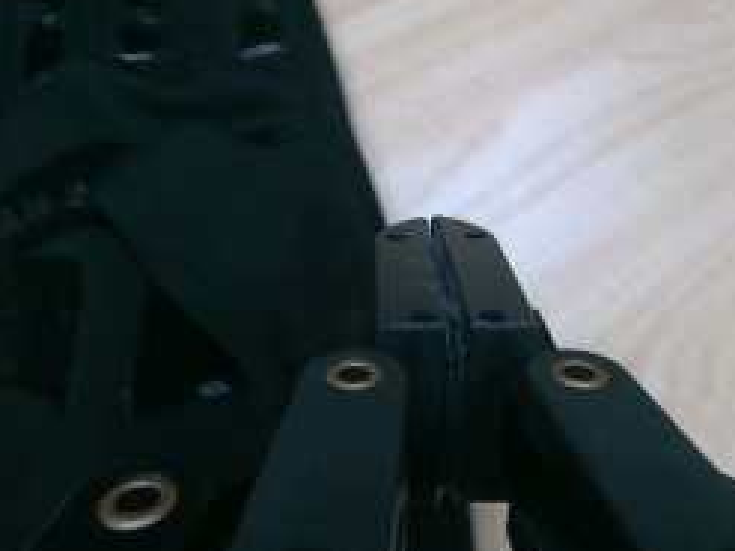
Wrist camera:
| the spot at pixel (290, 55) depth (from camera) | 17.2 cm |
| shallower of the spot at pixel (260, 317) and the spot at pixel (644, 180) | the spot at pixel (260, 317) |
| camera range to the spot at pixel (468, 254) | 10.2 cm |
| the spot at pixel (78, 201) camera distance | 15.4 cm |
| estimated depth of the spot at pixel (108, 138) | 16.0 cm |
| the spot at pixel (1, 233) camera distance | 15.3 cm |
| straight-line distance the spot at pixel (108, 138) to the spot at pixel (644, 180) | 13.4 cm |
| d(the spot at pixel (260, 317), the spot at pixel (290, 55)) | 7.7 cm |
